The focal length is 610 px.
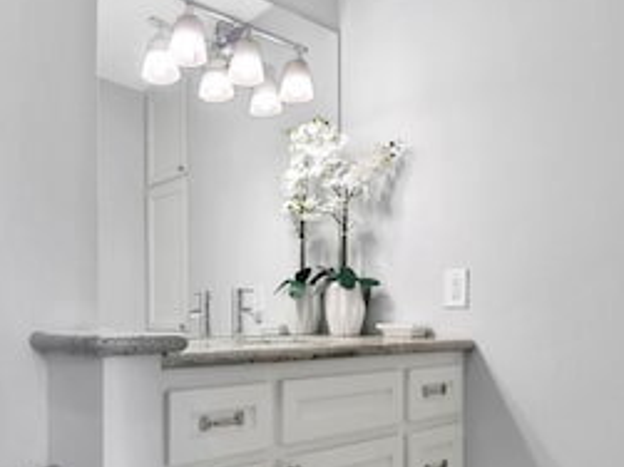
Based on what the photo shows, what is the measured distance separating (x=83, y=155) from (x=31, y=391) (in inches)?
22.5

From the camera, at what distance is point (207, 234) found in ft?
6.94

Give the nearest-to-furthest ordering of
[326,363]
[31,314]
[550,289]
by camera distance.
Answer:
[31,314], [326,363], [550,289]

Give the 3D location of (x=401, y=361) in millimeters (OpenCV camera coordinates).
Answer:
(247, 387, 1802)

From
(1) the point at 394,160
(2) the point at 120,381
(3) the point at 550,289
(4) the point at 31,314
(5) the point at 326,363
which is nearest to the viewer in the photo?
(2) the point at 120,381

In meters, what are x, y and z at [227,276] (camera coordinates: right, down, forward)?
(-0.32, 0.17, 2.16)

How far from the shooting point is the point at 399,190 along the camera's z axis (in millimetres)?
2292

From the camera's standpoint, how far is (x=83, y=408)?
1.13m

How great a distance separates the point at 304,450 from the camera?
147cm

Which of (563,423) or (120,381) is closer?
(120,381)

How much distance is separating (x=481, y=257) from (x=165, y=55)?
1.20 metres

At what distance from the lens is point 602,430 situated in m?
1.75

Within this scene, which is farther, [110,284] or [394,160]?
[394,160]

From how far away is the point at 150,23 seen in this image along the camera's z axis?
1.98 m

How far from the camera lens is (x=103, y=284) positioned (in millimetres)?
1695

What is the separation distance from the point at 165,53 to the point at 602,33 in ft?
4.16

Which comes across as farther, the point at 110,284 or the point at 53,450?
the point at 110,284

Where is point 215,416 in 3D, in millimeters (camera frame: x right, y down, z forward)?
(-219, 405, 1277)

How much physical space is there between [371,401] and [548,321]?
60 cm

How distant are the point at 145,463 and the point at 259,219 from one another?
1.32 meters

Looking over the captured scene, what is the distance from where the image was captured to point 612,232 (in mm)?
1802

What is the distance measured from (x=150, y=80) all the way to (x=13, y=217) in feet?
2.64

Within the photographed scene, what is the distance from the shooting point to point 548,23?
201 cm
